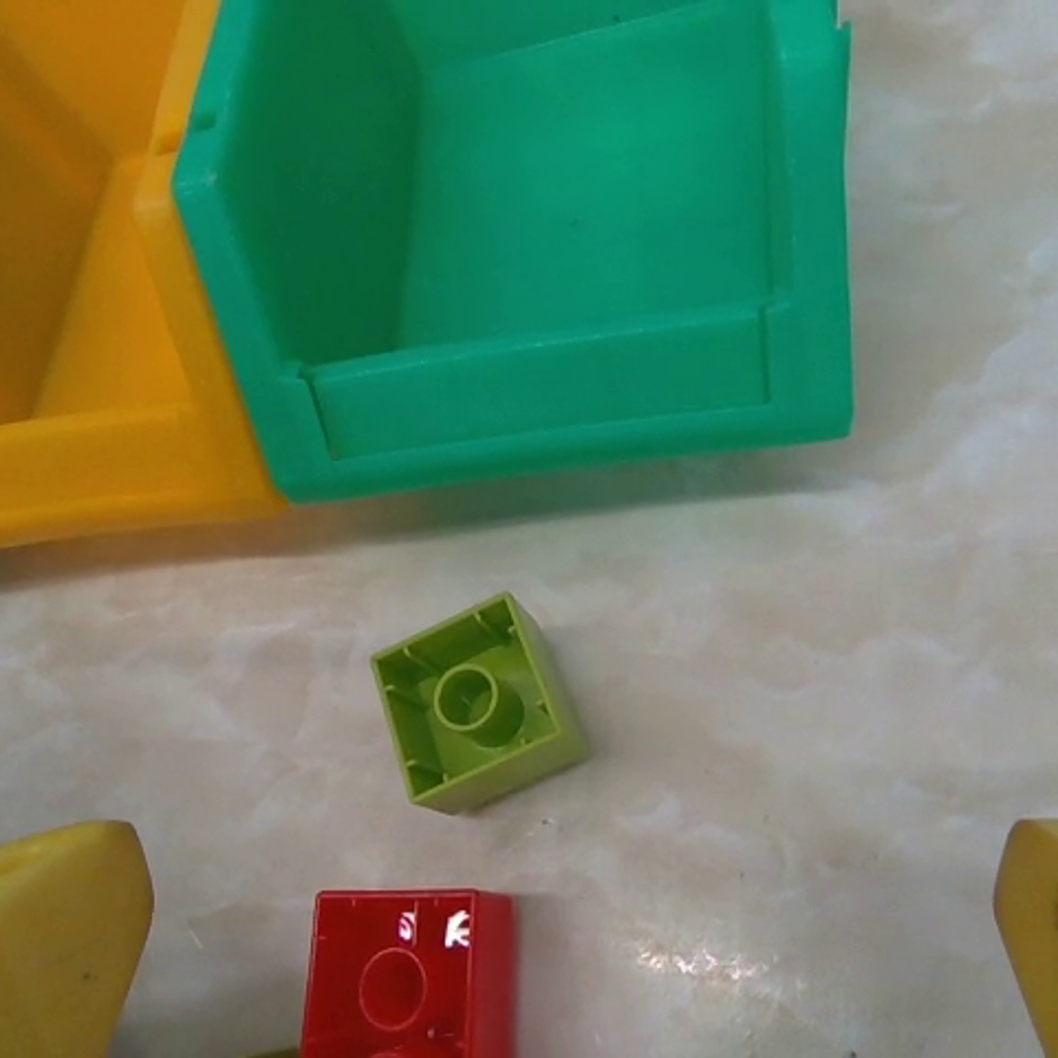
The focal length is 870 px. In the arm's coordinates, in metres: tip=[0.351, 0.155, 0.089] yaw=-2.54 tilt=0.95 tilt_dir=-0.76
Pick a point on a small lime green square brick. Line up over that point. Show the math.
Small lime green square brick: pixel (481, 699)
Spot straight below the gripper: (692, 912)
Error right in the image ≈ -0.040 m
Error up in the image ≈ 0.041 m
Image right, in the arm's axes = (cos(yaw), sin(yaw)) = (cos(-2.54), sin(-2.54)) = (-0.824, -0.566)
Image up, in the arm's axes = (-sin(yaw), cos(yaw)) = (0.566, -0.824)
Move = error right · image right + error up · image up = -0.040 · (-0.824, -0.566) + 0.041 · (0.566, -0.824) = (0.056, -0.011) m
Target = tip + move = (0.351, 0.155) + (0.056, -0.011) = (0.407, 0.144) m
Length of the move = √(0.056² + (-0.011)²) = 0.057 m
Already lined up (within 0.02 m)? 0.057 ≥ 0.02, so no
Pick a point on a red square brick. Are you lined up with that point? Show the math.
Red square brick: pixel (404, 970)
Spot straight below the gripper: (692, 912)
Error right in the image ≈ -0.049 m
Error up in the image ≈ -0.010 m
Image right, in the arm's axes = (cos(yaw), sin(yaw)) = (cos(-2.54), sin(-2.54)) = (-0.824, -0.566)
Image up, in the arm's axes = (-sin(yaw), cos(yaw)) = (0.566, -0.824)
Move = error right · image right + error up · image up = -0.049 · (-0.824, -0.566) + (-0.010) · (0.566, -0.824) = (0.035, 0.036) m
Target = tip + move = (0.351, 0.155) + (0.035, 0.036) = (0.386, 0.191) m
Length of the move = √(0.035² + 0.036²) = 0.050 m
Lined up (within 0.02 m)? 0.050 ≥ 0.02, so no
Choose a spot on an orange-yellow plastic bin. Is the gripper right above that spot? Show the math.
Orange-yellow plastic bin: pixel (18, 285)
Spot straight below the gripper: (692, 912)
Error right in the image ≈ -0.187 m
Error up in the image ≈ 0.176 m
Image right, in the arm's axes = (cos(yaw), sin(yaw)) = (cos(-2.54), sin(-2.54)) = (-0.824, -0.566)
Image up, in the arm's axes = (-sin(yaw), cos(yaw)) = (0.566, -0.824)
Move = error right · image right + error up · image up = -0.187 · (-0.824, -0.566) + 0.176 · (0.566, -0.824) = (0.254, -0.039) m
Target = tip + move = (0.351, 0.155) + (0.254, -0.039) = (0.605, 0.116) m
Length of the move = √(0.254² + (-0.039)²) = 0.257 m
Lined up (within 0.02 m)? 0.257 ≥ 0.02, so no
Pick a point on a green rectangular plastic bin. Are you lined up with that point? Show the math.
Green rectangular plastic bin: pixel (525, 243)
Spot straight below the gripper: (692, 912)
Error right in the image ≈ -0.034 m
Error up in the image ≈ 0.170 m
Image right, in the arm's axes = (cos(yaw), sin(yaw)) = (cos(-2.54), sin(-2.54)) = (-0.824, -0.566)
Image up, in the arm's axes = (-sin(yaw), cos(yaw)) = (0.566, -0.824)
Move = error right · image right + error up · image up = -0.034 · (-0.824, -0.566) + 0.170 · (0.566, -0.824) = (0.124, -0.121) m
Target = tip + move = (0.351, 0.155) + (0.124, -0.121) = (0.475, 0.034) m
Length of the move = √(0.124² + (-0.121)²) = 0.173 m
Lined up (within 0.02 m)? 0.173 ≥ 0.02, so no
